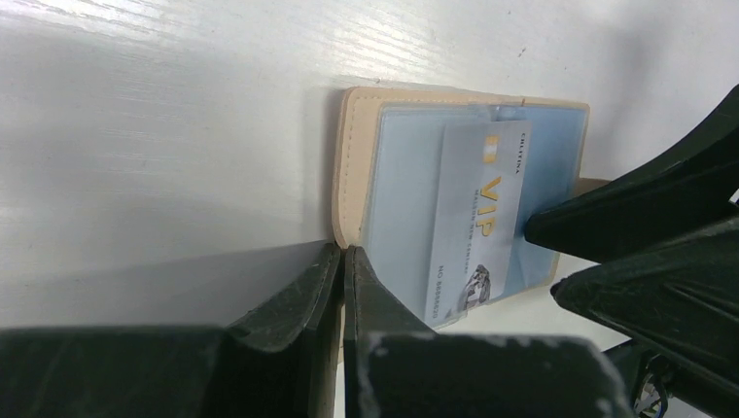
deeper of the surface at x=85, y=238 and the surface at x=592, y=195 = the surface at x=592, y=195
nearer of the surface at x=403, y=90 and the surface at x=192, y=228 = the surface at x=192, y=228
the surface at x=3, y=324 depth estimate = 10.1 cm
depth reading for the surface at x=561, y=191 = 22.4 cm
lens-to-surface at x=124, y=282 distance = 11.5 cm
